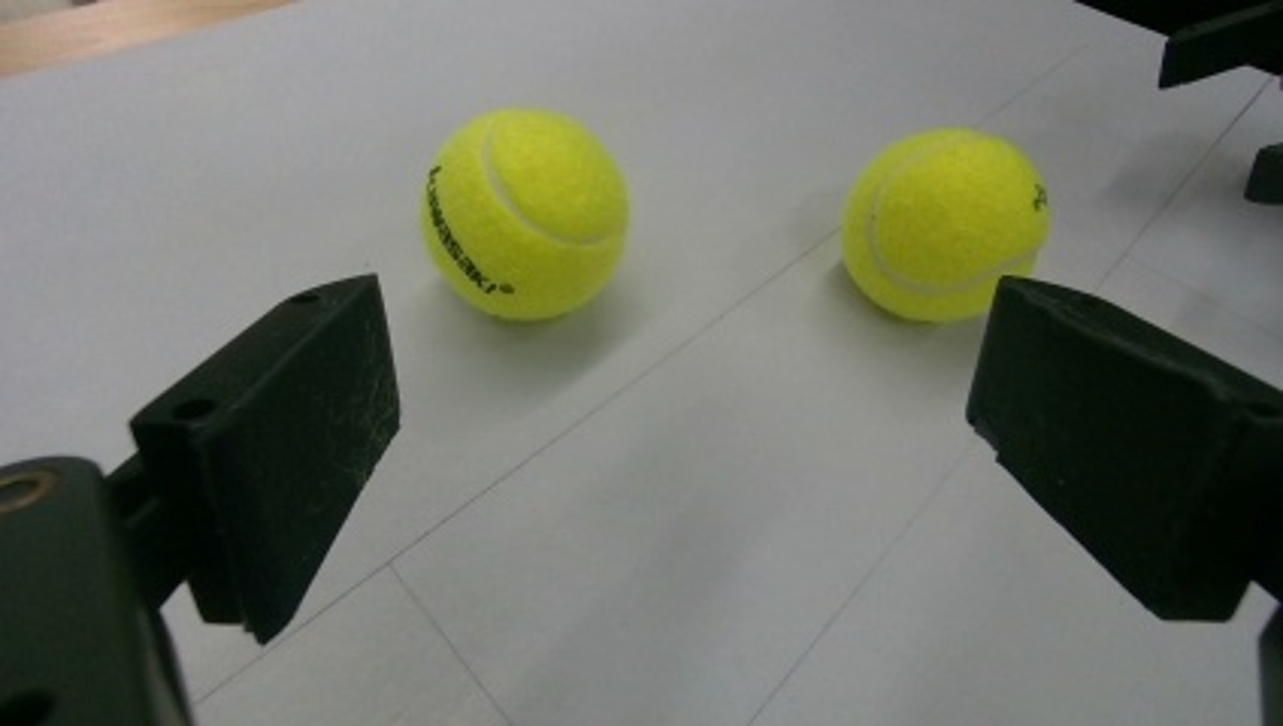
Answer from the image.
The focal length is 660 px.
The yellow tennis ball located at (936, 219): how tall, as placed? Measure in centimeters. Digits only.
6.3
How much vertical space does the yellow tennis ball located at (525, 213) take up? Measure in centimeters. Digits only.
6.3
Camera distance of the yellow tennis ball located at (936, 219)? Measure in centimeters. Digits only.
20.2
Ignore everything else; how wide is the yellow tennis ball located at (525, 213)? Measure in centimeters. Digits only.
6.2
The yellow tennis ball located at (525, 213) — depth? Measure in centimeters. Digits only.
18.3
